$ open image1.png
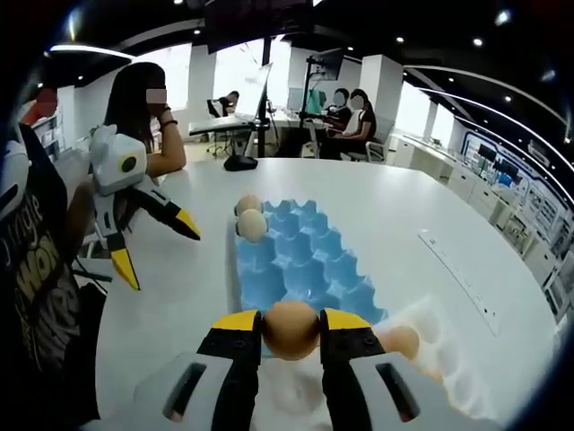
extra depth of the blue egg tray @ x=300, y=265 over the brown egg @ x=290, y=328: 11.8 centimetres
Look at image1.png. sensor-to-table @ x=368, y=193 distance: 47.9 centimetres
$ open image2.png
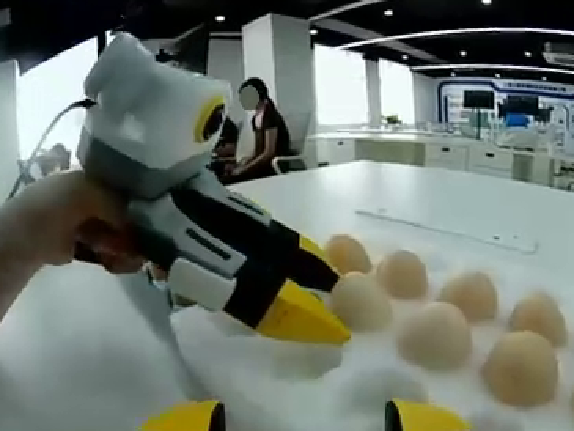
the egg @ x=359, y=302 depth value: 18.7 centimetres
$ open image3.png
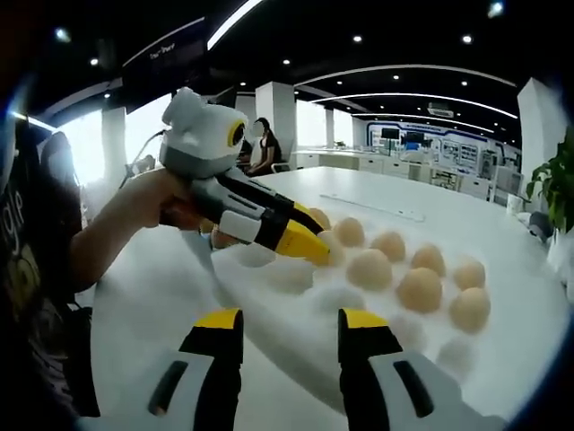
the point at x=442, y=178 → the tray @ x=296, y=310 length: 608.7 centimetres
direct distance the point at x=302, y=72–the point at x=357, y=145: 318.2 centimetres
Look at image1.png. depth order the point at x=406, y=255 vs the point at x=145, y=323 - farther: the point at x=406, y=255
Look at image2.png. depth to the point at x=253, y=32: 421.2 centimetres
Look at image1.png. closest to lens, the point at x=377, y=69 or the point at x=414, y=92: the point at x=377, y=69
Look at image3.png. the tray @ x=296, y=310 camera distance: 13.3 centimetres
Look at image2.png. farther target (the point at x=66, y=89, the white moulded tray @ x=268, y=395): the point at x=66, y=89
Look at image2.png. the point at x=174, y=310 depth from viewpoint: 22.7 centimetres
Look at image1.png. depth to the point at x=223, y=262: 24.0 centimetres
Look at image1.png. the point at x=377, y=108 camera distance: 315.3 centimetres
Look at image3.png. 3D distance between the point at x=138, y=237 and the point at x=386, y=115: 716.5 centimetres
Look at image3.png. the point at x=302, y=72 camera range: 330.8 centimetres
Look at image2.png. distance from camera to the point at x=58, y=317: 26.9 centimetres
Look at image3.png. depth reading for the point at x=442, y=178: 408.3 centimetres
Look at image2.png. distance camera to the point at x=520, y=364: 11.1 centimetres
